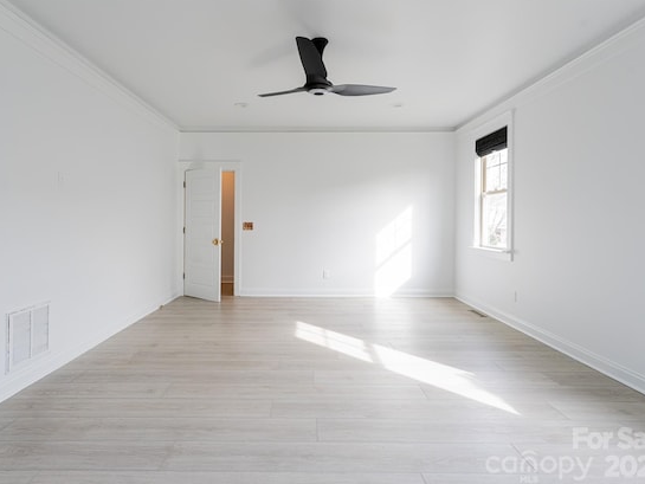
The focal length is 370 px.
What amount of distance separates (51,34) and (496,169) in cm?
486

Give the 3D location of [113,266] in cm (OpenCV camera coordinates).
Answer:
(-217, 26, 378)

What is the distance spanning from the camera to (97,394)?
246 centimetres

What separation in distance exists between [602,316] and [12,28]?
4.82 metres

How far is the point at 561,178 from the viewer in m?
3.46

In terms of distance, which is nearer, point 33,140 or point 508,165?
point 33,140

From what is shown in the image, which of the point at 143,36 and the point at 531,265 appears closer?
the point at 143,36

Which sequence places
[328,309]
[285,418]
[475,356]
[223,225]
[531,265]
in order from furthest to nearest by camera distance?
[223,225]
[328,309]
[531,265]
[475,356]
[285,418]

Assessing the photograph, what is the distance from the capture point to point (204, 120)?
526cm

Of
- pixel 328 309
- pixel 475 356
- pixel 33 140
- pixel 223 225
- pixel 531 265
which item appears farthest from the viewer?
pixel 223 225

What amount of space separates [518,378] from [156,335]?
336 cm

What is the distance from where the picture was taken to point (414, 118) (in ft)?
17.2

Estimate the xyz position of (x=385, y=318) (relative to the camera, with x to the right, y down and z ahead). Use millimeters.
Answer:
(771, 949, 4555)

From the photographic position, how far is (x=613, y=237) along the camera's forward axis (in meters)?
2.87

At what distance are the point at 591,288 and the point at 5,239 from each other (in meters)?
4.39

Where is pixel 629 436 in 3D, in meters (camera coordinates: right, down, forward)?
(1.69, 1.07, 2.06)

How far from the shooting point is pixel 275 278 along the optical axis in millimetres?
5851

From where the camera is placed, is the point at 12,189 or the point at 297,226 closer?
the point at 12,189

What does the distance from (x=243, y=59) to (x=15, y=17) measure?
161cm

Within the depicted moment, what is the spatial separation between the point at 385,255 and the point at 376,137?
1845 millimetres

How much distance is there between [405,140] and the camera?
582 centimetres

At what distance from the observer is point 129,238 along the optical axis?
163 inches

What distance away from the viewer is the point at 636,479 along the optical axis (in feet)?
5.62
